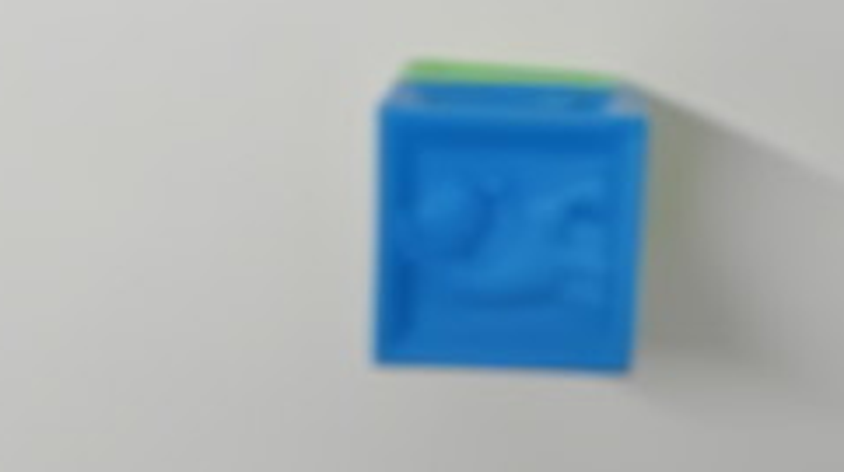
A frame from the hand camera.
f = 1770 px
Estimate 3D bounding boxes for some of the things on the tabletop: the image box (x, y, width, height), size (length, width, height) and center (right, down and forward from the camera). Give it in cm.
- blue toy block: [375, 66, 276, 308], [5.6, 5.3, 10.4], [2.1, -0.9, 40.8] cm

